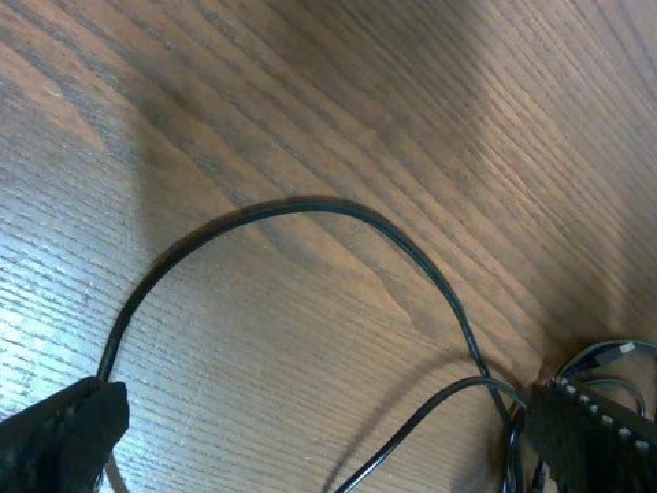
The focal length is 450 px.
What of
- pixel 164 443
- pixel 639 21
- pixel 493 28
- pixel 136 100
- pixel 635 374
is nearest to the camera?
pixel 136 100

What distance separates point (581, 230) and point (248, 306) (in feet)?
0.659

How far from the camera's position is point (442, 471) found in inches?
10.16

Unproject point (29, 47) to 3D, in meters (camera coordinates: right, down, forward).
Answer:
(-0.104, -0.070, 0.154)

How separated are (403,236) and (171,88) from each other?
0.402 feet

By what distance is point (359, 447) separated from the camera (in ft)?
0.767

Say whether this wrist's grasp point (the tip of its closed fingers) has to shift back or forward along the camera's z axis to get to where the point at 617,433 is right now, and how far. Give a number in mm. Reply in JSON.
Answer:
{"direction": "back", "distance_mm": 23}

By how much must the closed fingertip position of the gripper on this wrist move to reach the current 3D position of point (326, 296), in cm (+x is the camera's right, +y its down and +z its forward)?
(-0.1, -1.0, 11.6)

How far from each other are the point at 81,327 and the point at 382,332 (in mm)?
136

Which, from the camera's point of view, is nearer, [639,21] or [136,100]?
[136,100]

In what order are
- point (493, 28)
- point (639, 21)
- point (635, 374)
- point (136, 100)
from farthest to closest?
1. point (635, 374)
2. point (639, 21)
3. point (493, 28)
4. point (136, 100)

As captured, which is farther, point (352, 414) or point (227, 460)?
point (352, 414)

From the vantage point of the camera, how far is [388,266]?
0.220 metres

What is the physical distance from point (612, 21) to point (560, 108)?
5.9 cm

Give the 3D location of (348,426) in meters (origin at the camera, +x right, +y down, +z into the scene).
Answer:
(0.010, 0.093, 0.229)

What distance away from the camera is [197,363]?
7.68 inches

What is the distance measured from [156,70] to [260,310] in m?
0.107

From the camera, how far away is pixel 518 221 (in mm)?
245

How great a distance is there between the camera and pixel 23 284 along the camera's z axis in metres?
0.166

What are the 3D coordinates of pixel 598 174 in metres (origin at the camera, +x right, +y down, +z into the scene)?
(0.160, -0.043, 0.261)

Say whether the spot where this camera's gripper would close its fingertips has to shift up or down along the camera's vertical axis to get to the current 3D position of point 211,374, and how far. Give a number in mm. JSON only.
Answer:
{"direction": "down", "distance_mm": 23}

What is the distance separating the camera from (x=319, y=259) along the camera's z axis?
0.678ft

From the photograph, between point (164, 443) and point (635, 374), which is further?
point (635, 374)

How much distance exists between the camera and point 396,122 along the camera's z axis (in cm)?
20.8

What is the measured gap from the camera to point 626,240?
0.279 m

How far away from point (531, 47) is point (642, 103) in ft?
0.303

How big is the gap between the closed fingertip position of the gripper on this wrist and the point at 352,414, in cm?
14.4
